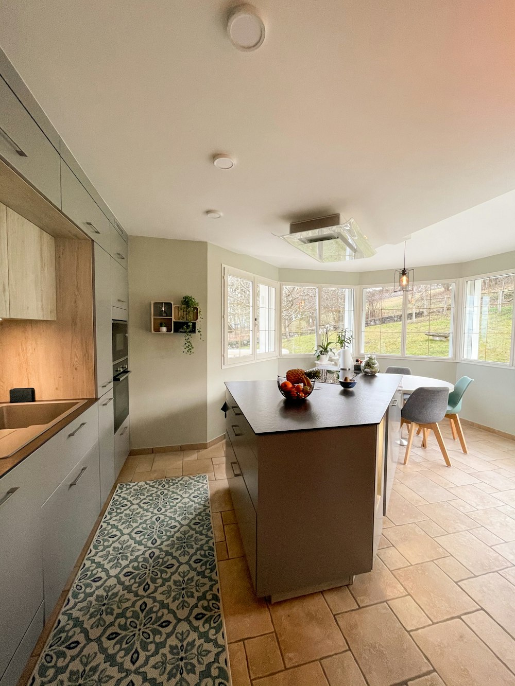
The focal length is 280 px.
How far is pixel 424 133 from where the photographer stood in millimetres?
1416

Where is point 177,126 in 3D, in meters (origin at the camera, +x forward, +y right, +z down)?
(1.42, -0.40, -1.08)

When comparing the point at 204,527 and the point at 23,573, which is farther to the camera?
the point at 204,527

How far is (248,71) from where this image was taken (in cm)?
111

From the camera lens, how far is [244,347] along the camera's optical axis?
405 cm

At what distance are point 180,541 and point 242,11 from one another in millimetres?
2651

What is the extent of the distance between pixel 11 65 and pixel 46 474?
1689 mm

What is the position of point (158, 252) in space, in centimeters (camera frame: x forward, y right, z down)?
(319, -111, -101)

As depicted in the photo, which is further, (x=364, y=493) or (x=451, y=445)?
(x=451, y=445)

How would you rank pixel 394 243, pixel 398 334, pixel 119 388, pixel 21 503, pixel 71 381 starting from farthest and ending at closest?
pixel 398 334 > pixel 394 243 > pixel 119 388 > pixel 71 381 > pixel 21 503

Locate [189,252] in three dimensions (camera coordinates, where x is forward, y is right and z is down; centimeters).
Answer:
(328, -78, -104)

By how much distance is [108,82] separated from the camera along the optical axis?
1157mm

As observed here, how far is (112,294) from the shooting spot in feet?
7.98

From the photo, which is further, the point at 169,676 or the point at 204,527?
the point at 204,527

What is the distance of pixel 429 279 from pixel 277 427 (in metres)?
4.64

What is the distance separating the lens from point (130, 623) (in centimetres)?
139

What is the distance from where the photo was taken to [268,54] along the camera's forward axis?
1039mm

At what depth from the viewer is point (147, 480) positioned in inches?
107

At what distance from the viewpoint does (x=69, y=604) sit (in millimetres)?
1480

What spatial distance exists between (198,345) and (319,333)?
2697 millimetres

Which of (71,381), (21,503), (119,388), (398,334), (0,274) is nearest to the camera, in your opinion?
(21,503)

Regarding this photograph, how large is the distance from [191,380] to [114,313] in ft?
3.89

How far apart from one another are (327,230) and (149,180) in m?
1.38
